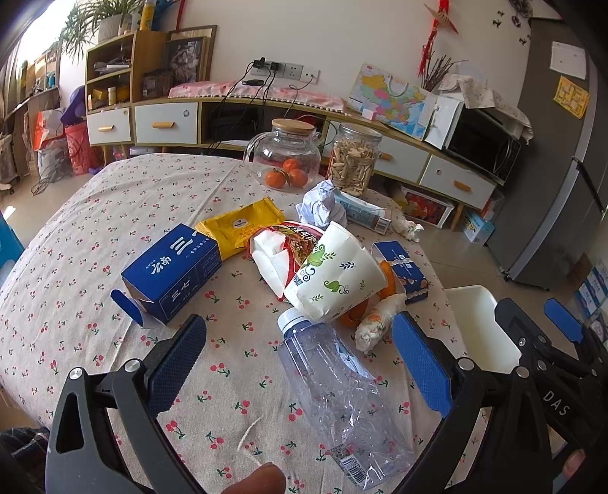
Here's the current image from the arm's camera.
What's the depth to the paper cup at (334, 273)?
A: 20.1 centimetres B: 9.4 centimetres C: 4.4 centimetres D: 43.0 centimetres

A

Tell me the distance between the red noodle wrapper at (293, 235) and the paper cup at (334, 273).
A: 10.2 centimetres B: 19.7 centimetres C: 5.2 centimetres

A

Where along the depth axis is the blue box at (175, 269), counting from the camera?
A: 49.2 centimetres B: 32.4 centimetres C: 74.7 centimetres D: 21.3 centimetres

D

Checking: how far is the red noodle wrapper at (293, 235) from my camera right now?
A: 119.4 centimetres B: 14.0 centimetres C: 58.5 centimetres D: 28.7 centimetres

D

If I'm looking through this camera, how far away is the yellow wrapper at (239, 227)?
A: 23.4 centimetres B: 33.7 centimetres

B

Measure how far the yellow wrapper at (239, 227) and the blue box at (175, 269) are from each other.
A: 7.2 centimetres B: 13.9 centimetres

B

Depth comparison between the spot at (193, 190) and the spot at (470, 193): which is farther?
A: the spot at (470, 193) B: the spot at (193, 190)

A

